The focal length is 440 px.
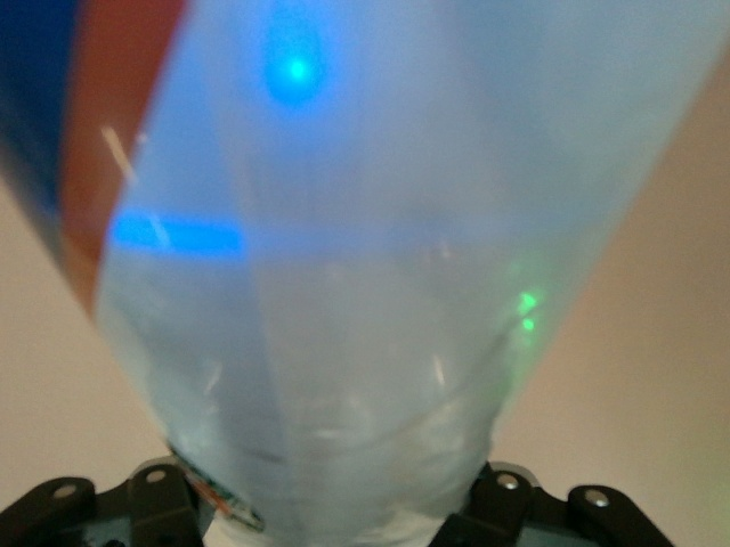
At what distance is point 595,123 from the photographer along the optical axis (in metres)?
0.198

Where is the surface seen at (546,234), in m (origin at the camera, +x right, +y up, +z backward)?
(0.089, 0.022, -0.219)

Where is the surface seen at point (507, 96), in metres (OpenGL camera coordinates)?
(0.059, 0.078, -0.188)

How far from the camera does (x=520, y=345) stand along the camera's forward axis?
24.1cm

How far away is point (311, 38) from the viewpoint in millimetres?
167

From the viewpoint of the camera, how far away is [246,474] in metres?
0.139

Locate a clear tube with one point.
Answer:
(376, 285)

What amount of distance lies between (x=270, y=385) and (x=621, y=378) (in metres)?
0.203

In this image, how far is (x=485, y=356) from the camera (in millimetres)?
231

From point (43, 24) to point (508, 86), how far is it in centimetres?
18.4

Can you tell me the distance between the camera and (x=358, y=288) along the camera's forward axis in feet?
0.685

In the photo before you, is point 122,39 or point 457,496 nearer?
point 457,496

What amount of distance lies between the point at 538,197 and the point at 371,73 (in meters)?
0.098

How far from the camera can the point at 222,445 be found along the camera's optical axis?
0.460ft

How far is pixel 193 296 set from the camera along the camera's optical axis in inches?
7.45

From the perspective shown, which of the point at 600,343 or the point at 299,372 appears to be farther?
the point at 600,343

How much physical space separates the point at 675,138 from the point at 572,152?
4.2 cm

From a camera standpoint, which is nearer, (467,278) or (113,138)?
(113,138)
